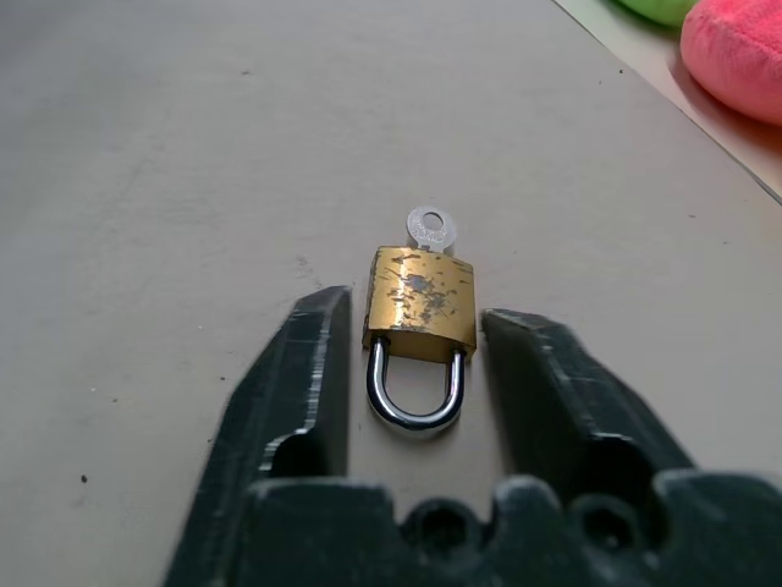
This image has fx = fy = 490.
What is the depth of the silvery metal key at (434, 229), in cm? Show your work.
True span: about 1.3 cm
Opposite edges: (405, 223), (456, 234)
Span in pixels = sqrt((456 - 405)^2 + (234 - 223)^2) = 52 px
Depth = focal length * true span / span in pixels = 490 * 1.3 / 52 = 12.2 cm
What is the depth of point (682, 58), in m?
0.220
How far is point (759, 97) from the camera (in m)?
0.181
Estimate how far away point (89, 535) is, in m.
0.075
